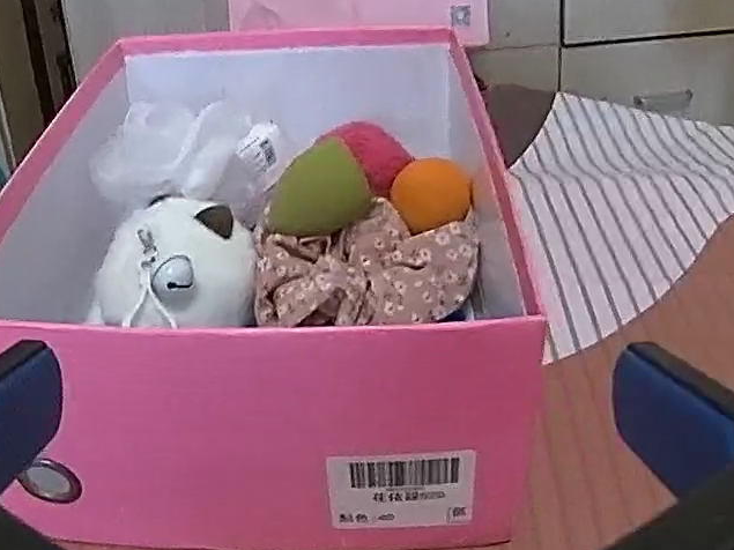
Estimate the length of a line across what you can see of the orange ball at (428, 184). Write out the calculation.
Real size ~ 3.4 cm
Opposite edges: (420, 159), (441, 225)
Size in the image = sqrt((441 - 420)**2 + (225 - 159)**2) = 69 px
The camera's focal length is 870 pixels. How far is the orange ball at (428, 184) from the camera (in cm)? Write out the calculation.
Distance = focal length * real size / size in the image = 870 * 3.4 / 69 = 42.9 cm
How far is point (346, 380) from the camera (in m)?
0.25
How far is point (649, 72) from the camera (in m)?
1.26
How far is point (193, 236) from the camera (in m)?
0.39
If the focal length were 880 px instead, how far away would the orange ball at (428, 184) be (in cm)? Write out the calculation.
Distance = focal length * real size / size in the image = 880 * 3.4 / 69 = 43.4 cm
